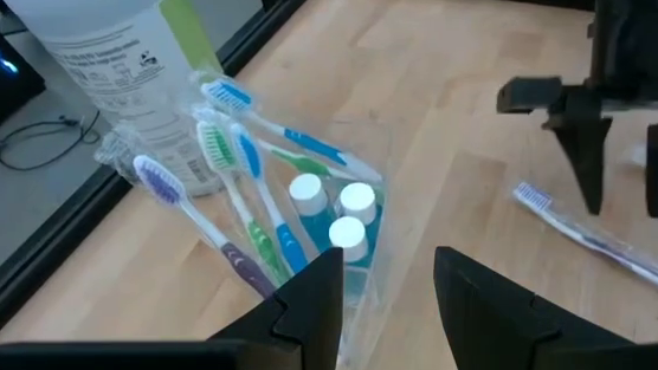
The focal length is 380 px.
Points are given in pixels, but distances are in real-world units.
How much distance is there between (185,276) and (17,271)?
0.15 metres

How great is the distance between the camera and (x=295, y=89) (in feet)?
1.54

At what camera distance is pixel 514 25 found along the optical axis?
477 mm

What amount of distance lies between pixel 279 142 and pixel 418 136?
18.0cm

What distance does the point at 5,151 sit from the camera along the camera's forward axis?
6.053 feet

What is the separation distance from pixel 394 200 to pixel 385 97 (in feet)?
0.46

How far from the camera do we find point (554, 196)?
12.87 inches

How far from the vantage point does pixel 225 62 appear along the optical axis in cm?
49.5

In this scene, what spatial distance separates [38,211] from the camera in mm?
1586

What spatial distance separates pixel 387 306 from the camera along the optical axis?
0.30 metres

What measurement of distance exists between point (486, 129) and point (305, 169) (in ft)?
0.70

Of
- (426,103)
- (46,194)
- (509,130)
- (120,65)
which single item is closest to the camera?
(120,65)

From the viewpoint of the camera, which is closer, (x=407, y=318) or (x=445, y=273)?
(x=445, y=273)

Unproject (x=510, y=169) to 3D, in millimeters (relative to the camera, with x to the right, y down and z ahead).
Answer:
(171, -14, 351)

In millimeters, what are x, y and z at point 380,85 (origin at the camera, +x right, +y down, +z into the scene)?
(61, -116, 449)

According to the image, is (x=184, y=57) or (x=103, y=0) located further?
(x=184, y=57)

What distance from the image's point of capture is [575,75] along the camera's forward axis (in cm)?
40.9

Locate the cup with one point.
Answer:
(348, 260)
